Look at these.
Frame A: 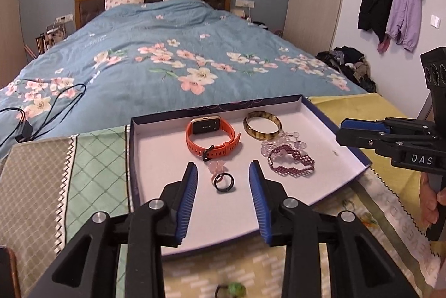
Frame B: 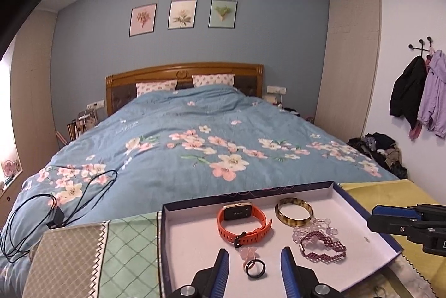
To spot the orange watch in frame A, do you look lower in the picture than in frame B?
no

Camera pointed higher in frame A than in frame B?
no

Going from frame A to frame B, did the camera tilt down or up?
up

